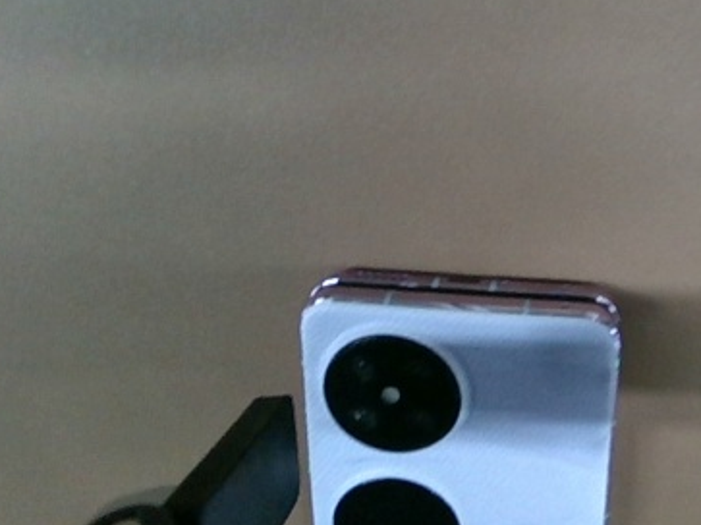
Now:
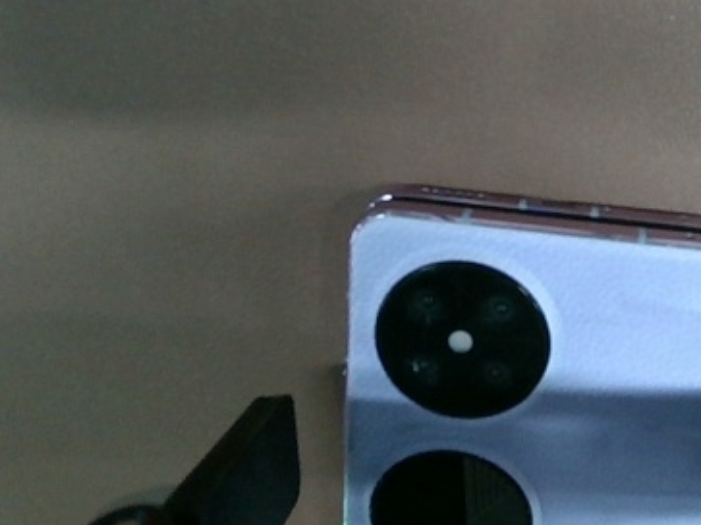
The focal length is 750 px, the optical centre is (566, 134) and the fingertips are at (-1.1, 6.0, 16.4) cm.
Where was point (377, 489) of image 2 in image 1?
[337, 508]
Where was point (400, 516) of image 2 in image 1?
out of view
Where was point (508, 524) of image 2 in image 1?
out of view
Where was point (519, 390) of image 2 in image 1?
[440, 430]
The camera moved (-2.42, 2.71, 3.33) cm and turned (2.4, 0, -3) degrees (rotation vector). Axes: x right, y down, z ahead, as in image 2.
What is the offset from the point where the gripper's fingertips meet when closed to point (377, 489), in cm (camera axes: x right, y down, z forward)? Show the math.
Same point in image 1: (337, 508)
Lens distortion: small
With the camera's turn undone = (337, 508) rotated by (-2.4, 0, 3) degrees = (311, 535)
Parallax in x = 311 - 377 = -66 px
Pixels from centre = 311 - 566 = -255 px
Depth = (focal length · move right - pixels from centre · move ahead) / parallax = (750 · (-2.42) - (-255) · 3.33) / (-66) = (-1815 - (-849.15)) / (-66) = -965.85 / (-66) = 14.6 cm
Right of the camera = (x - centre x) · depth / focal length = (377 - 566) · 14.6 / 750 = -3.7 cm
Down from the camera = (y - centre y) · depth / focal length = (489 - 134) · 14.6 / 750 = 6.9 cm
Offset = (right, down, depth) - fingertips = (-3.7, 6.9, 14.6) - (-1.1, 6.0, 16.4) = (-2.6, 0.9, -1.8) cm
Between the fingers? maybe
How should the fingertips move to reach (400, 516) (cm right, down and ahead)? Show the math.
Same point in image 1: out of view, so can't triangulate
Estimated depth ≈ 14.5 cm
Right of the camera = (x - centre x) · depth / focal length = (400 - 566) · 14.5 / 750 = -3.2 cm
Down from the camera = (y - centre y) · depth / focal length = (516 - 134) · 14.5 / 750 = 7.4 cm
Offset = (right, down, depth) - fingertips = (-3.2, 7.4, 14.5) - (-1.1, 6.0, 16.4) = (-2.1, 1.4, -1.9) cm
Between the fingers? maybe
